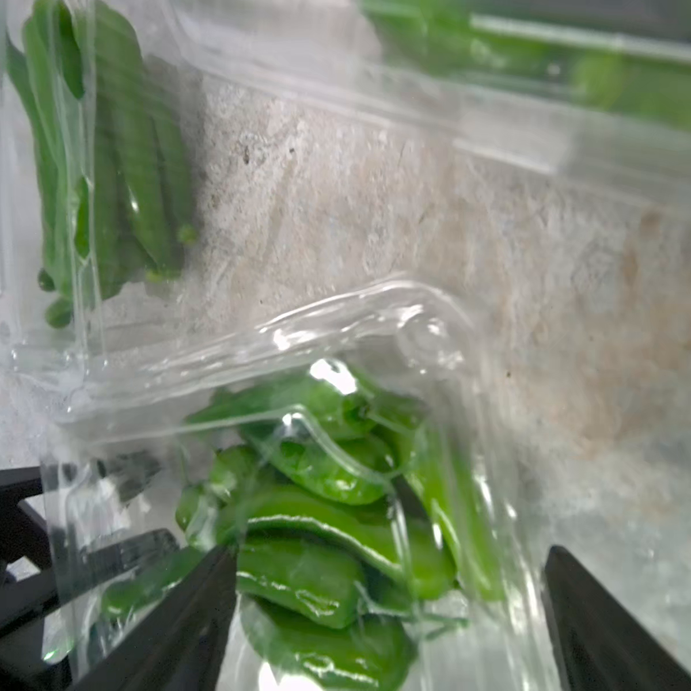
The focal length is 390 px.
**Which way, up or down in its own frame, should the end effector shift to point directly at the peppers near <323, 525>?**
Down

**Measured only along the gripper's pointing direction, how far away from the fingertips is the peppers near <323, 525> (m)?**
Around 0.028 meters

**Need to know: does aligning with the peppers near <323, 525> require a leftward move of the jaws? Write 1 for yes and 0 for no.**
1

